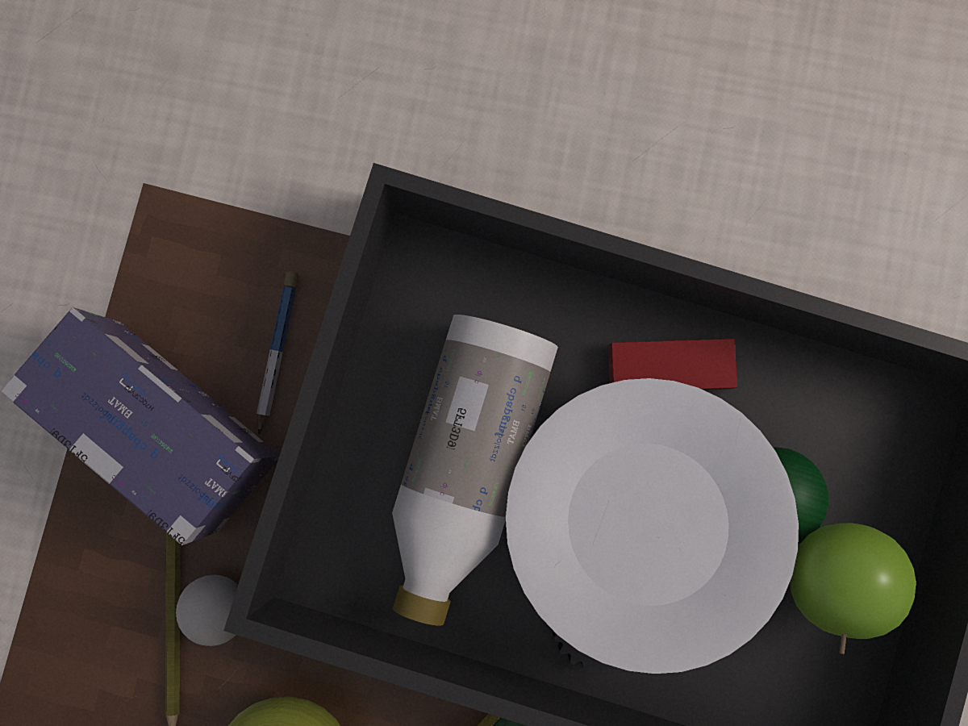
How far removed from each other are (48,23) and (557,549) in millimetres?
447

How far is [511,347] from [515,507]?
0.285ft

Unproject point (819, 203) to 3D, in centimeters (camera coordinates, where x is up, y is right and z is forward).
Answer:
(9.8, 20.6, 62.4)

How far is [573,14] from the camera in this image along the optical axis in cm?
63.2

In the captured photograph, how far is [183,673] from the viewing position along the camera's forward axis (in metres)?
0.60

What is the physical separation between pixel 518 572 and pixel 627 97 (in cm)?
29.8

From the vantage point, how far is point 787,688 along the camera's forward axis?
1.965ft

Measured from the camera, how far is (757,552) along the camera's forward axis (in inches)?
21.55

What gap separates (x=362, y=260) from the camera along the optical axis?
0.55 m

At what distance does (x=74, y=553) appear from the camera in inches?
23.88

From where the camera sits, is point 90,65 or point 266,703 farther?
point 90,65

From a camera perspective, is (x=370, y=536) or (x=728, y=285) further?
(x=370, y=536)

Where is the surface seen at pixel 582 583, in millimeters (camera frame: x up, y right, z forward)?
(-119, 53, 547)

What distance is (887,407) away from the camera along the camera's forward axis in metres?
0.61

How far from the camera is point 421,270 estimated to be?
0.62 m

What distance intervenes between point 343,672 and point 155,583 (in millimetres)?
124

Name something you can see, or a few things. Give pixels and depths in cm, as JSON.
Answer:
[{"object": "pencil", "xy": [277, 348], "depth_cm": 60.8}, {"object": "box", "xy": [140, 425], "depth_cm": 53.8}]

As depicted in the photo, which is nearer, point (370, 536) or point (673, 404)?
point (673, 404)
